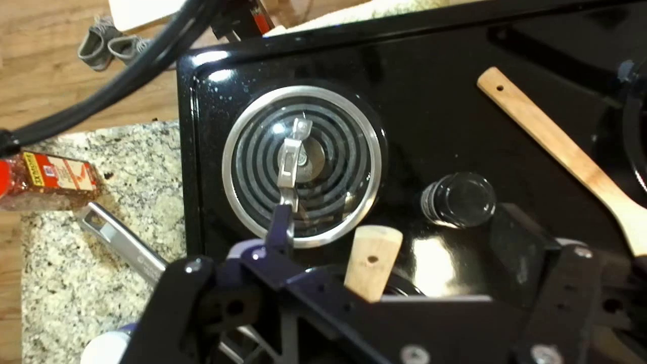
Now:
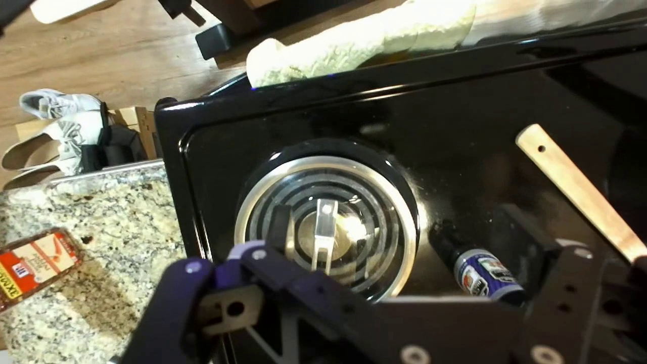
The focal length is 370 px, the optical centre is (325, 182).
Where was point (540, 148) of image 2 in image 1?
[498, 88]
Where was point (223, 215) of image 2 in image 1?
[217, 141]
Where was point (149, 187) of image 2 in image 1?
[167, 133]
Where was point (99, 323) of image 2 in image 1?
[101, 254]
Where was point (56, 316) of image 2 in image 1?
[68, 244]
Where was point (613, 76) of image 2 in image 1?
[563, 29]
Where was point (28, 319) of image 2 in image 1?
[44, 245]
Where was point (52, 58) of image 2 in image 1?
[128, 105]
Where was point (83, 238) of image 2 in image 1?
[105, 174]
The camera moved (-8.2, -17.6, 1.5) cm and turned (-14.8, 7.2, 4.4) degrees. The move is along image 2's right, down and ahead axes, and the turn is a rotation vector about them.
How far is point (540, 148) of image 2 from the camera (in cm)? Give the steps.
In image 1: (498, 88)
Lens distortion: small
Without the rotation = (498, 88) rotated by (14.8, -7.2, -4.4) degrees = (448, -28)
Shift in y = -28 - 148 = -176 px
Pixels from centre = -28 - 182 = -210 px
Depth = (focal length · move down - pixels from centre · move ahead) / shift = (370 · (-17.6) - (-210) · 1.5) / (-176) = (-6512 - (-315)) / (-176) = -6197 / (-176) = 35.2 cm
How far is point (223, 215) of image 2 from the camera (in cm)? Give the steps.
In image 1: (217, 141)
Lens distortion: small
Without the rotation = (217, 141) rotated by (14.8, -7.2, -4.4) degrees = (148, 46)
Shift in y = 46 - 215 = -169 px
Pixels from centre = 46 - 182 = -136 px
Depth = (focal length · move down - pixels from centre · move ahead) / shift = (370 · (-17.6) - (-136) · 1.5) / (-169) = (-6512 - (-204)) / (-169) = -6308 / (-169) = 37.3 cm
